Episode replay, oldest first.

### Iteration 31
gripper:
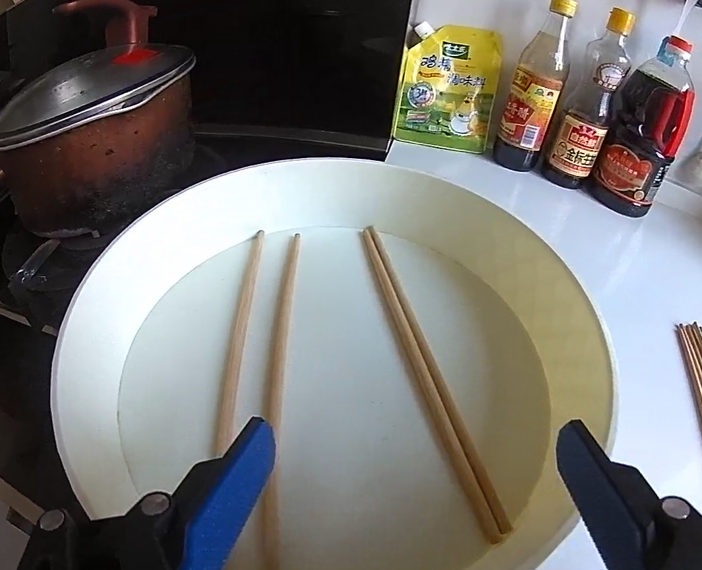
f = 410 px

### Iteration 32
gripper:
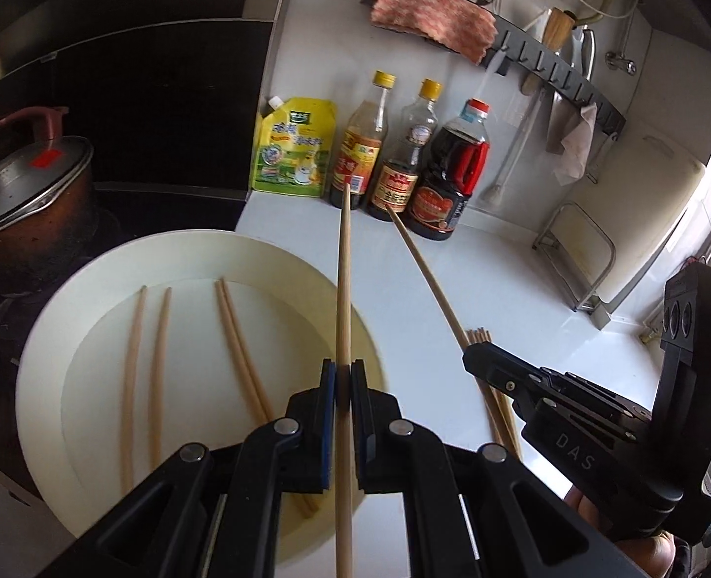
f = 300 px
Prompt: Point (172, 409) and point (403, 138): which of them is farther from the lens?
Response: Point (403, 138) is the more distant one.

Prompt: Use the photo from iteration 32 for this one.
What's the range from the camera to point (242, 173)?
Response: Approximately 17.4 in.

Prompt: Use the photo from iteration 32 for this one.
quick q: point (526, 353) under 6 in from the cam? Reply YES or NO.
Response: NO.

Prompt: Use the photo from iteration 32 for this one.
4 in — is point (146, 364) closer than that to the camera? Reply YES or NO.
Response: NO.

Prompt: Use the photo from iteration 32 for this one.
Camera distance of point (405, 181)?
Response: Close to 18.7 in.

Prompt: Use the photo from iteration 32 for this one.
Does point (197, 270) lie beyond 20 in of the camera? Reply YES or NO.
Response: NO.

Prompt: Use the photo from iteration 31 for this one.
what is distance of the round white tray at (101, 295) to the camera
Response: Maybe 8.0 in.

